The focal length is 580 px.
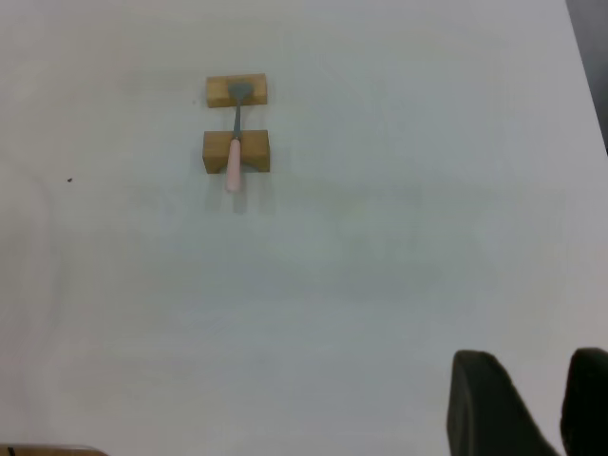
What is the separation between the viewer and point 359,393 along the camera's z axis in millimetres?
462

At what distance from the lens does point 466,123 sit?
1.929 feet

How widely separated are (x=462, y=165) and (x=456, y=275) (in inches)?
4.68

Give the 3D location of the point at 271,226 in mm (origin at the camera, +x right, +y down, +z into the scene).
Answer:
(-26, -6, 533)

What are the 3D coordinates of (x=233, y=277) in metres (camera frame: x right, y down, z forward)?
(-0.058, 0.040, 0.509)

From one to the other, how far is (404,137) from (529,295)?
194 mm

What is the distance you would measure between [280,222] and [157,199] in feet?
0.392

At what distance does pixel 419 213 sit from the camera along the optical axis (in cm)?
53.9

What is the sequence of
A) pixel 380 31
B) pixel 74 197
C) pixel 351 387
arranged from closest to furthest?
pixel 351 387, pixel 74 197, pixel 380 31

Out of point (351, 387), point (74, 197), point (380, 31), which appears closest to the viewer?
point (351, 387)

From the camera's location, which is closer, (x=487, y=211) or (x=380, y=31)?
(x=487, y=211)

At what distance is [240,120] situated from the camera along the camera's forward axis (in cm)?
59.1

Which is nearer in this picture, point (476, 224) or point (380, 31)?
point (476, 224)

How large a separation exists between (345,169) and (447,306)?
16.4 cm

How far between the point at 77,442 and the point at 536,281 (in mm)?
398

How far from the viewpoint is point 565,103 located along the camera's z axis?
601 millimetres

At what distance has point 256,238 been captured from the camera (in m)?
0.527

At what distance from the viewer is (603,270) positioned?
1.680 feet

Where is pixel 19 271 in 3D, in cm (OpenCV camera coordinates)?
(-24.6, 3.4, 51.4)

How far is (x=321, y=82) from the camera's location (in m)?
0.615

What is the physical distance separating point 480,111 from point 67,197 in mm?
416

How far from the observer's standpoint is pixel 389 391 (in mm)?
462
